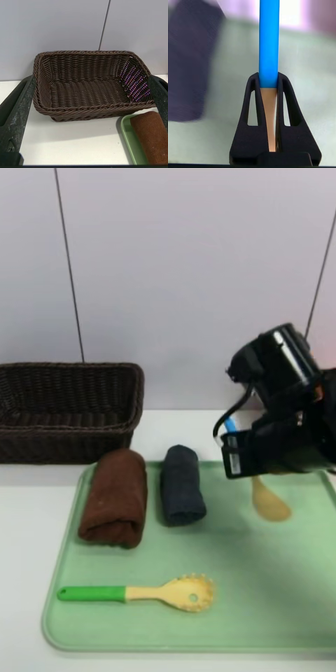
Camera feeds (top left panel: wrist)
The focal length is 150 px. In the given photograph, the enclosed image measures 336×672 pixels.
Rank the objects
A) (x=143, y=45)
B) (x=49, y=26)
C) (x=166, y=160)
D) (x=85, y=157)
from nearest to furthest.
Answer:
(x=166, y=160) < (x=85, y=157) < (x=49, y=26) < (x=143, y=45)

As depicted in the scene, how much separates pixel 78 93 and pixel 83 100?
1.05 inches

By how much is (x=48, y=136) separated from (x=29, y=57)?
22.1cm

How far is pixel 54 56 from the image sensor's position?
41.5 cm

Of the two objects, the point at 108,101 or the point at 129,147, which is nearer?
the point at 129,147

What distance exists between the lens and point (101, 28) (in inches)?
15.67

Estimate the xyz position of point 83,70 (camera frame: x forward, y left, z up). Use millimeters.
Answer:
(461, 1, 42)

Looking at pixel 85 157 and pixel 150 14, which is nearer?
pixel 85 157

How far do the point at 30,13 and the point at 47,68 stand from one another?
0.147 m

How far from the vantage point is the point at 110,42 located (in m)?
0.435

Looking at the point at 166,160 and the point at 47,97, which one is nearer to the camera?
the point at 166,160

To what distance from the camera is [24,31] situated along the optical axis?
36.2 cm

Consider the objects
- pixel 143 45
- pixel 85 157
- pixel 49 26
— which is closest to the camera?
pixel 85 157

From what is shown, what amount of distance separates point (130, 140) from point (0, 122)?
357 millimetres

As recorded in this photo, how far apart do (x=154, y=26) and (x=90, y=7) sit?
0.645 ft

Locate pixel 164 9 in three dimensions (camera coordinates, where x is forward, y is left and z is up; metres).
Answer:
(0.390, -0.206, 0.192)

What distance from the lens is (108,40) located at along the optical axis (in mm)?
428

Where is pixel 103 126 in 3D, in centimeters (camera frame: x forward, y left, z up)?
(39.3, -4.9, -11.1)

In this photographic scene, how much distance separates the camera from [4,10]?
0.320 metres

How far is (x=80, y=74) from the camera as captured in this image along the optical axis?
1.540ft

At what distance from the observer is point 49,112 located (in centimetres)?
29.4

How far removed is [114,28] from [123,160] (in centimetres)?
32.6

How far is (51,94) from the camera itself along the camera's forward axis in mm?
429
